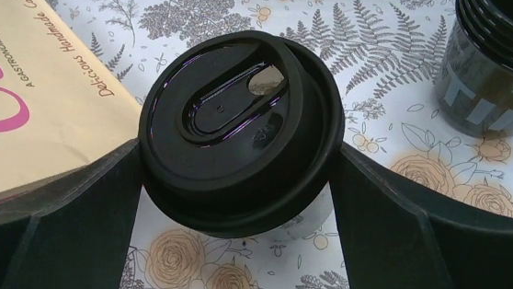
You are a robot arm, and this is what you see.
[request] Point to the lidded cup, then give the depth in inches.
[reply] (241,131), 5.1in
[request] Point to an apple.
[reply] I can't spot any apple.
